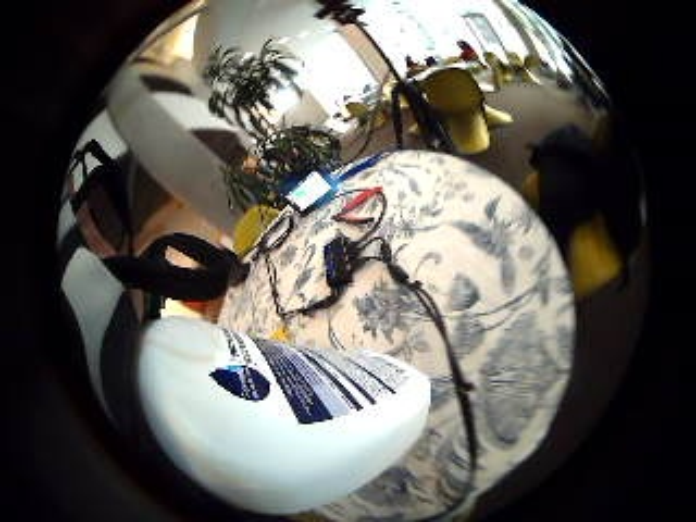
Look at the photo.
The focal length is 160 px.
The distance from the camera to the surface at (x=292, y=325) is 26.8 centimetres.
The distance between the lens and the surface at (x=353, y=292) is 23.0 centimetres.
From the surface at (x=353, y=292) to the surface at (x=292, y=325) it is 13.6 centimetres.
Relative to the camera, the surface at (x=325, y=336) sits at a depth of 21.9 centimetres.
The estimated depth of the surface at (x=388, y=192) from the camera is 30.8 centimetres.
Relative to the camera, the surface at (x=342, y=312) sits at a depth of 22.3 centimetres.
